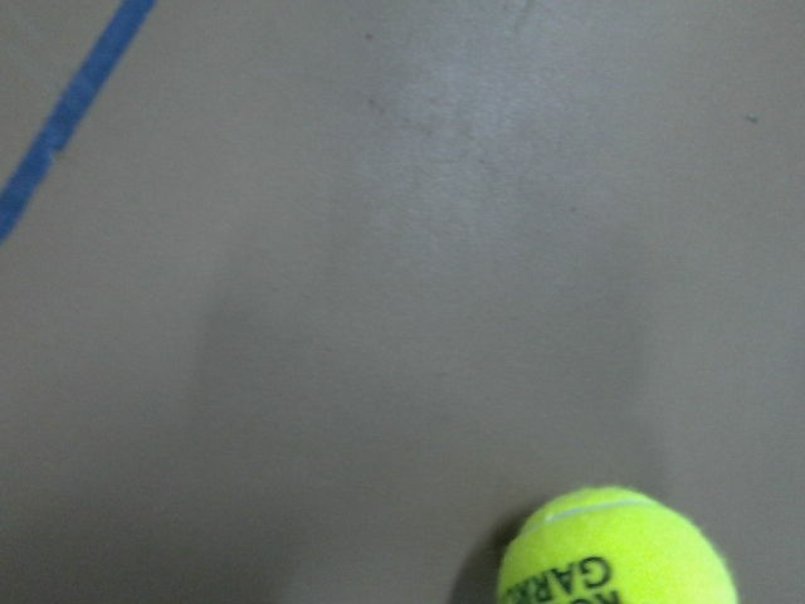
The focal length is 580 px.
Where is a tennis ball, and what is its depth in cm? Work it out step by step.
Position in the image: (608, 544)
Endpoints: (510, 545), (711, 545)
Size in pixels = 711 - 510 = 201 px
Actual size ≈ 6.0 cm
Depth = focal length × actual size / size in pixels = 580 × 6.0 / 201 = 17.3 cm
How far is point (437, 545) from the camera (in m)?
0.208
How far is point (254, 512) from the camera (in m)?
0.201
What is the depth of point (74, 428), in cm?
19.5
